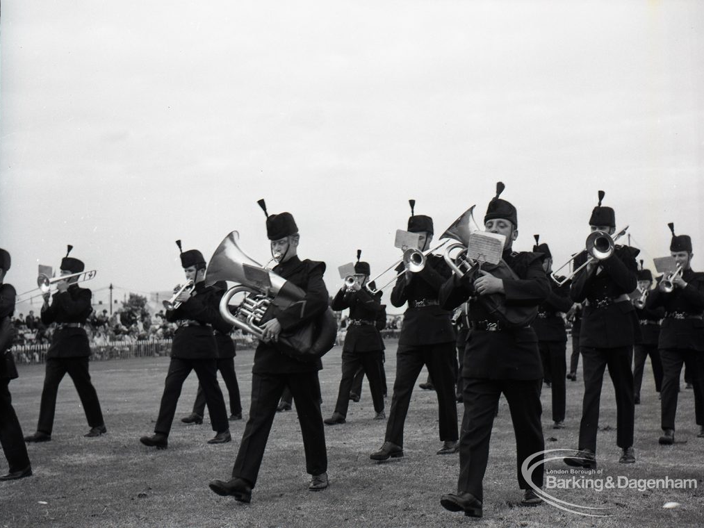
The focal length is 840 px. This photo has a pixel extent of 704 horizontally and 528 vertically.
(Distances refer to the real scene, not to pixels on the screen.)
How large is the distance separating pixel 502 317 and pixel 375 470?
250cm

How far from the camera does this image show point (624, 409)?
26.5ft

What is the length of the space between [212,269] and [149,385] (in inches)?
521

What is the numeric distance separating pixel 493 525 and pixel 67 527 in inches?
123

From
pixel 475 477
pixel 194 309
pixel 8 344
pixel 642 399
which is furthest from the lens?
pixel 642 399

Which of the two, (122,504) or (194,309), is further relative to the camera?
(194,309)

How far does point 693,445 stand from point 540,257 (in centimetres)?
377

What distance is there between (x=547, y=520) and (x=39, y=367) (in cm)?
2699

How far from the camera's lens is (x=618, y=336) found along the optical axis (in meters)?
8.11

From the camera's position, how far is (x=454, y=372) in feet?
30.3

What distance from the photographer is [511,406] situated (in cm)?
656

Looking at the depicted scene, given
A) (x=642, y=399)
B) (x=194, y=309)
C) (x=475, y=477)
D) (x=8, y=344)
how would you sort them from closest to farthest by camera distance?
(x=475, y=477), (x=8, y=344), (x=194, y=309), (x=642, y=399)

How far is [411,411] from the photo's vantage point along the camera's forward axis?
12890 mm

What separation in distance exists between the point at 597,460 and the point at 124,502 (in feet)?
14.7

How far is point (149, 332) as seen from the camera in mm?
37004

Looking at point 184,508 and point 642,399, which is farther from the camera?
point 642,399

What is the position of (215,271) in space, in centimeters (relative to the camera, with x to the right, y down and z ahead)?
(-121, 6, 740)

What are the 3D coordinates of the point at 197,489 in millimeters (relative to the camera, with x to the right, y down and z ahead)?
(-1377, 2003, 7419)

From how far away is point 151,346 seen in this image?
36.1 metres

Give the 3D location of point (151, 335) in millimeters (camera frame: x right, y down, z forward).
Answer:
(-8787, 3147, 36535)

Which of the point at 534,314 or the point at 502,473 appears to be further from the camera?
the point at 502,473

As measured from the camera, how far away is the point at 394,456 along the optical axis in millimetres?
8609

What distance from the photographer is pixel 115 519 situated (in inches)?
253
